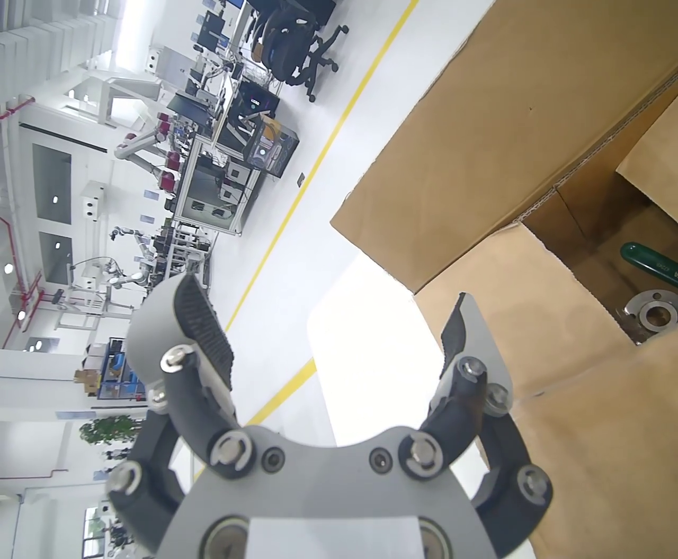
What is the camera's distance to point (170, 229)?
16.909 feet

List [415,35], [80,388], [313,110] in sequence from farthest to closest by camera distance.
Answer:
[80,388]
[313,110]
[415,35]

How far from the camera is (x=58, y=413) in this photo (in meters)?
4.674

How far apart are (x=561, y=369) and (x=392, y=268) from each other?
0.167 meters

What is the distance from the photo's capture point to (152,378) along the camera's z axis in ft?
0.272

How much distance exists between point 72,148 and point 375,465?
7.869 metres

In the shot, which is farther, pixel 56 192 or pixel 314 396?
pixel 56 192

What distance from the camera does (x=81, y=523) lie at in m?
4.128

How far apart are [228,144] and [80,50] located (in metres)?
5.180

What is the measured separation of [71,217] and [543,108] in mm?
7937

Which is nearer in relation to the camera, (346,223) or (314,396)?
(346,223)

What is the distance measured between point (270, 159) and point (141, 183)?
447.4 centimetres

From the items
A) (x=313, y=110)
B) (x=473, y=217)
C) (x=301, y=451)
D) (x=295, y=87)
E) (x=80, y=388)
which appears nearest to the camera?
(x=301, y=451)

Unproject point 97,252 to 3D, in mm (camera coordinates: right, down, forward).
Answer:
(-5378, -684, 5594)

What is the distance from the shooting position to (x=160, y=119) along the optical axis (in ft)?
9.859

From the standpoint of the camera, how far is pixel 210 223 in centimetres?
344.3

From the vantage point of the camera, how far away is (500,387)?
0.081 metres

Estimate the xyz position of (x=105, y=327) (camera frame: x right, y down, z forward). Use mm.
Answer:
(-4775, 961, 5158)

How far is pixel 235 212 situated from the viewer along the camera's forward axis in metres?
3.412

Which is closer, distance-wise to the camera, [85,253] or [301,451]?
[301,451]

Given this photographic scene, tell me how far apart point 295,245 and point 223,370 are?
218.7 centimetres

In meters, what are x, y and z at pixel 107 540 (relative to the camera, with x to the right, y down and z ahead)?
(-4.189, 4.864, 4.084)

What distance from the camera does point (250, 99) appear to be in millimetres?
3454
